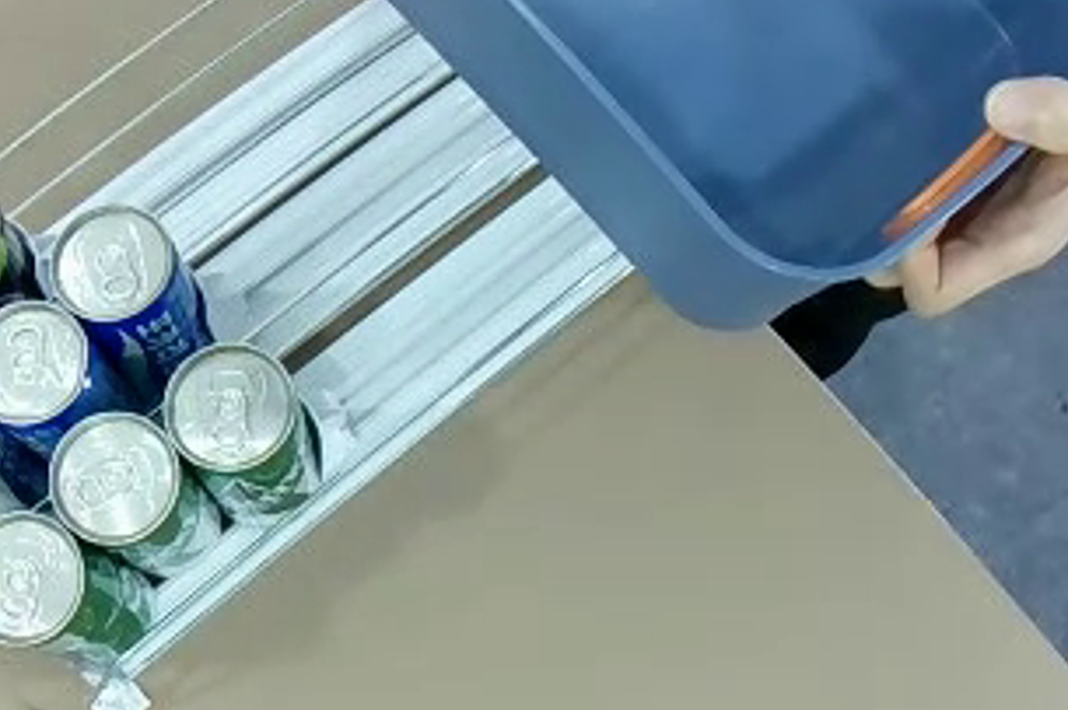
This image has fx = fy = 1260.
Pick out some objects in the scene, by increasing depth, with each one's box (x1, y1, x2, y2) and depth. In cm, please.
- soda can: [49, 416, 224, 577], 47.1 cm
- soda can: [165, 346, 322, 518], 48.0 cm
- soda can: [53, 206, 214, 409], 49.1 cm

